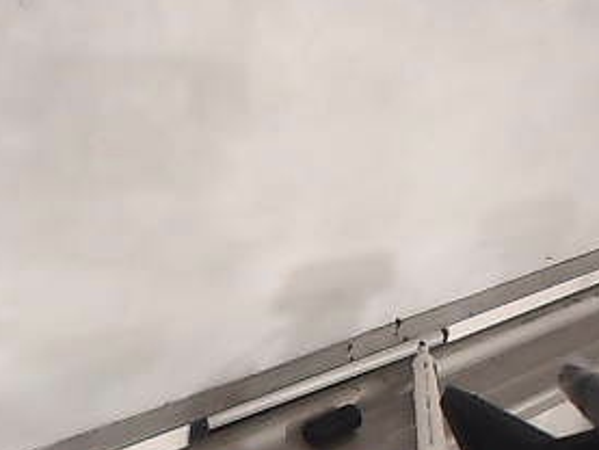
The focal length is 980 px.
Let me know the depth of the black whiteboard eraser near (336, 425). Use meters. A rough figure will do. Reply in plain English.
The depth is 0.53 m.
